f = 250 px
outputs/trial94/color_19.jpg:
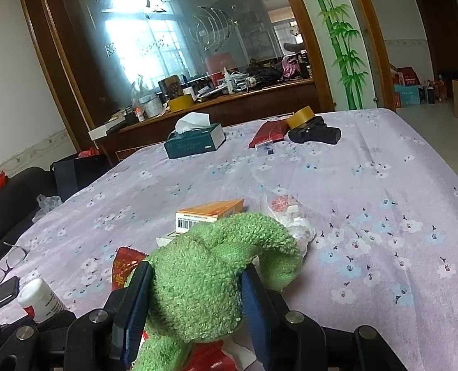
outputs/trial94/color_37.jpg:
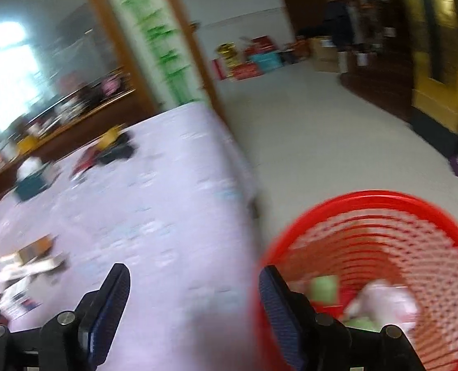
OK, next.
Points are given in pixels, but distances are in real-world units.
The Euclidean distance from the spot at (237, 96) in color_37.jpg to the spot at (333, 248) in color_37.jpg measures 3155 mm.
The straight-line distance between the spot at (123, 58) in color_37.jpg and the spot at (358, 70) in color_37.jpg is 2674 mm.
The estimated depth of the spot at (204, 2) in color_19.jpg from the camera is 919 mm.
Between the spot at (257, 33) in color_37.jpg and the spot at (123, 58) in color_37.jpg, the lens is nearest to the spot at (123, 58) in color_37.jpg.
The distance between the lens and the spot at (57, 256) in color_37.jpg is 315 mm.
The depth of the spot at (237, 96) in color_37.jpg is 3149 mm.
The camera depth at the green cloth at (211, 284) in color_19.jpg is 100 mm.
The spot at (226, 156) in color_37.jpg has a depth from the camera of 448 mm.
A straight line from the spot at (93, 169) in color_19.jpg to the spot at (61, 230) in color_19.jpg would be 925 mm long.
